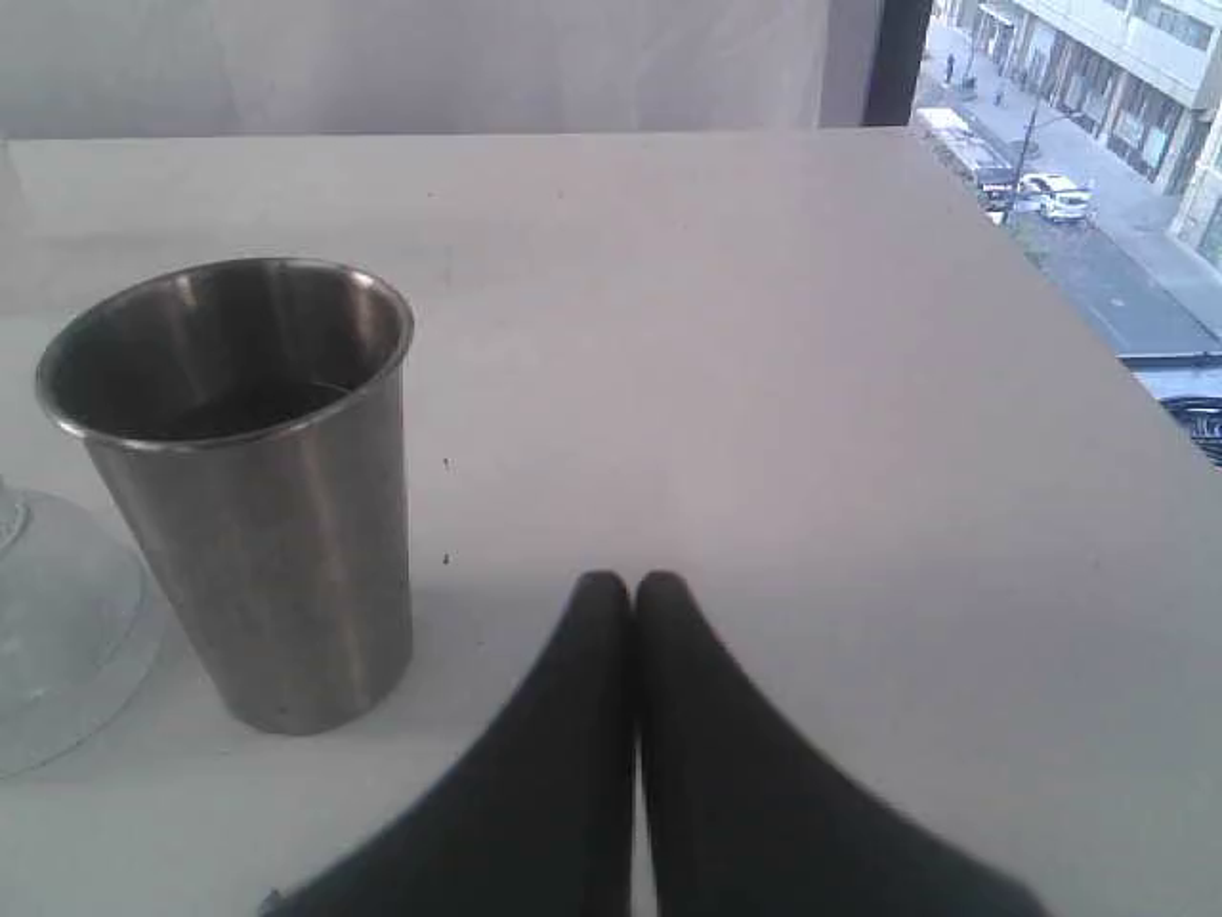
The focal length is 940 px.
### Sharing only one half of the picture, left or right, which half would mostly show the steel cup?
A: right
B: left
B

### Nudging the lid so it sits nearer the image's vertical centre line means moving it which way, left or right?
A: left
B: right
B

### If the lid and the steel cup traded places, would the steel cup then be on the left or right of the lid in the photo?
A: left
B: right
A

